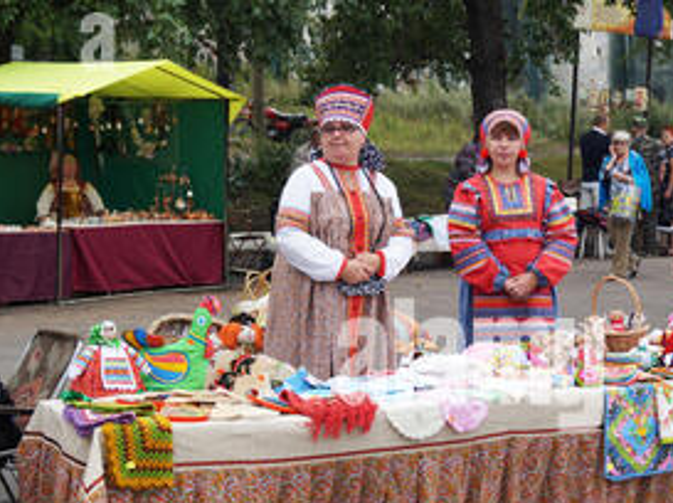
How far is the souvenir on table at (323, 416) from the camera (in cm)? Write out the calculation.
Edge pixels: (281, 400), (377, 406)
Physical size ≈ 36.8 cm
Apparent size = sqrt((377 - 281)^2 + (406 - 400)^2) = 96 px
Focal length ≈ 1320 px
Depth = focal length * physical size / apparent size = 1320 * 36.8 / 96 = 506.0 cm
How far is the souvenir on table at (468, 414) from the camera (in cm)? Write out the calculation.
Edge pixels: (442, 408), (489, 408)
Physical size ≈ 18.4 cm
Apparent size = 489 - 442 = 47 px
Depth = focal length * physical size / apparent size = 1320 * 18.4 / 47 = 516.8 cm
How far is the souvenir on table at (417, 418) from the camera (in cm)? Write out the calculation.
Edge pixels: (384, 414), (445, 414)
Physical size ≈ 24.0 cm
Apparent size = 445 - 384 = 61 px
Depth = focal length * physical size / apparent size = 1320 * 24.0 / 61 = 519.3 cm
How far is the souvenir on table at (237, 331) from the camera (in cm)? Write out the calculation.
Edge pixels: (216, 333), (264, 333)
Physical size ≈ 23.3 cm
Apparent size = 264 - 216 = 48 px
Depth = focal length * physical size / apparent size = 1320 * 23.3 / 48 = 640.8 cm
